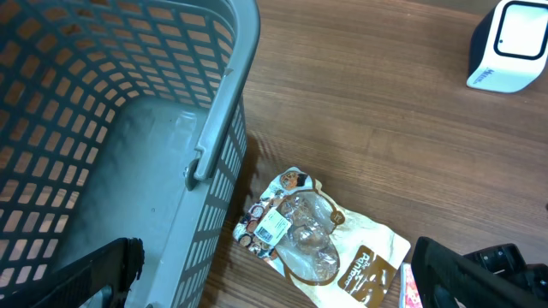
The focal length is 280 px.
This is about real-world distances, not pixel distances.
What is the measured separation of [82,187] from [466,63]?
69.5cm

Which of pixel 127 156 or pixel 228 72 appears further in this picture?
pixel 127 156

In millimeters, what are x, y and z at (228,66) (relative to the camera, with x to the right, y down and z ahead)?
(-33, -64, 199)

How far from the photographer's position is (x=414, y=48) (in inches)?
20.31

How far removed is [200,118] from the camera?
0.474 m

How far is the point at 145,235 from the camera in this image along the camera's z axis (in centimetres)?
43.5

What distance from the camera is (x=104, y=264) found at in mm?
79

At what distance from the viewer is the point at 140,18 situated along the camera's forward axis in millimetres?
289

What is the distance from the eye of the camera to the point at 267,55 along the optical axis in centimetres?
53.1

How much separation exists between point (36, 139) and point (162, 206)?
18.8 centimetres

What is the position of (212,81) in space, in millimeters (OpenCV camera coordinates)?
(-85, -100, 381)

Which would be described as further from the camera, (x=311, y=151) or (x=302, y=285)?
(x=311, y=151)

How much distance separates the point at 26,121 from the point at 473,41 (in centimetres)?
70.9

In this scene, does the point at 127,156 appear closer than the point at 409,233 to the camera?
No

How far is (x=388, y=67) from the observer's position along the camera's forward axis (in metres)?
0.508

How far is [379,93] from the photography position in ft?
1.622

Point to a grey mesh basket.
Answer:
(214, 128)

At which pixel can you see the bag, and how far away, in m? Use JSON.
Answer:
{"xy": [321, 248], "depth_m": 0.408}

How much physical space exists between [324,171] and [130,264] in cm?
39.2
